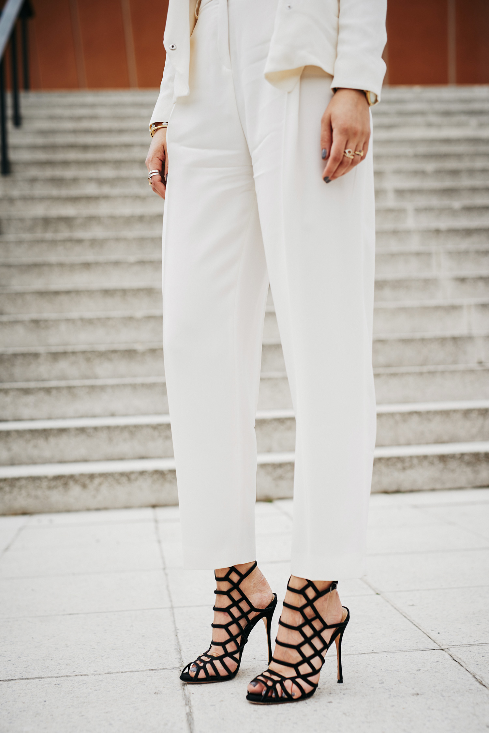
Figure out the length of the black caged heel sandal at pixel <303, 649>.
0.23 m.
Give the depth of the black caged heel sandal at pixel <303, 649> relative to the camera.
1.66 m.
